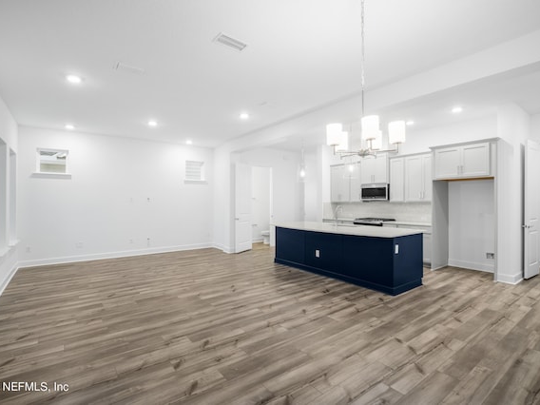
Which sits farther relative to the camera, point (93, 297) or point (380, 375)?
point (93, 297)

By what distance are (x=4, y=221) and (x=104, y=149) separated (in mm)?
2651

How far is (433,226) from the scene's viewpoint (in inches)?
221

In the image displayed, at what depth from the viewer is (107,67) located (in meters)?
3.42

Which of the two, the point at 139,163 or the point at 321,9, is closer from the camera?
the point at 321,9

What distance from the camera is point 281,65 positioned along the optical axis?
336cm

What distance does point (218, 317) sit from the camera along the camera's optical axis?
336cm

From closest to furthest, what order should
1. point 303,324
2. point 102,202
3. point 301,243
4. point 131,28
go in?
point 131,28, point 303,324, point 301,243, point 102,202

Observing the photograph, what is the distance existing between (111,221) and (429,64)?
694 cm

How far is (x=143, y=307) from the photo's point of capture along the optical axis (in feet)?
12.1

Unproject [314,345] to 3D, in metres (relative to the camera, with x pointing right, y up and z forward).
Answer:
(0.41, -1.32, 2.68)

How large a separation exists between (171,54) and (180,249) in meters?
5.74

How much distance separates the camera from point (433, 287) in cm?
446

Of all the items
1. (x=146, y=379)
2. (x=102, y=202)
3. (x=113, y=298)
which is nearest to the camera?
(x=146, y=379)

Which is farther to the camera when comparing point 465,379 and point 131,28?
point 131,28

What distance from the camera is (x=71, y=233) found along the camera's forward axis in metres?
6.43

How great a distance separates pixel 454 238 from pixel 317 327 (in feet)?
14.3

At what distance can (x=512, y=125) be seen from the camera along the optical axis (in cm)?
481

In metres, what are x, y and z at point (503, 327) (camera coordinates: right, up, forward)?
(2.45, -1.32, 3.07)

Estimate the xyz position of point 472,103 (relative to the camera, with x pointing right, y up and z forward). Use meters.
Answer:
(3.24, 1.58, 4.66)

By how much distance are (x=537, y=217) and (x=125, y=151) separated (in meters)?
8.60

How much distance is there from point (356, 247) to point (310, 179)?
5499 mm

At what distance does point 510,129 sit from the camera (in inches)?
187
